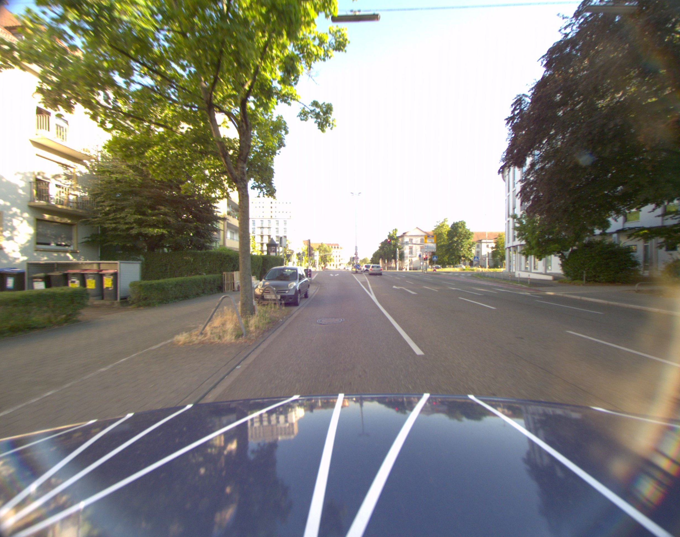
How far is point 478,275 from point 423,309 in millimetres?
32934

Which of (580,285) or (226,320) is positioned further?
(580,285)

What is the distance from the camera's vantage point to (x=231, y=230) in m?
32.8

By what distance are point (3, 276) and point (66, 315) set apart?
5.20 metres

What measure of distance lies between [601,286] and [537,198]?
829 centimetres

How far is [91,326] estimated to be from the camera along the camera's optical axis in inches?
267

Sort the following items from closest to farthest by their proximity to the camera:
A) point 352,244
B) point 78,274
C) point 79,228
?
1. point 78,274
2. point 79,228
3. point 352,244

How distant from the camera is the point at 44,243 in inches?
477

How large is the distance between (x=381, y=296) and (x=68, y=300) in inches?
433

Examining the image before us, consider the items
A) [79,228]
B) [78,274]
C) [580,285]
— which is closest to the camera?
[78,274]

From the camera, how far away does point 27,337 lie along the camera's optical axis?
18.4 feet

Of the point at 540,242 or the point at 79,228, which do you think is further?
the point at 540,242

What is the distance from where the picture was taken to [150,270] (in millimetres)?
14319

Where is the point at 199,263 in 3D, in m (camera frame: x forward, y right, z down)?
(14.89, -8.25, -0.28)

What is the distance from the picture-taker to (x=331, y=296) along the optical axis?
13.5 m

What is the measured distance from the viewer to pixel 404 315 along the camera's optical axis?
8.12 metres

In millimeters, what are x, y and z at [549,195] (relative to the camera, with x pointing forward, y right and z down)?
(13312, 11147, -3895)

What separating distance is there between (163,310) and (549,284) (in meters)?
26.0

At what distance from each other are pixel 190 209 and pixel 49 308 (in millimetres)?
9640

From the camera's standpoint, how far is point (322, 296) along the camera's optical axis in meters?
13.7

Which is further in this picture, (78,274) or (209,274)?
(209,274)

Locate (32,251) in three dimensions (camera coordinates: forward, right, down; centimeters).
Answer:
(1151, -1390, -75)

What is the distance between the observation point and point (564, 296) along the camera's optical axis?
1317cm
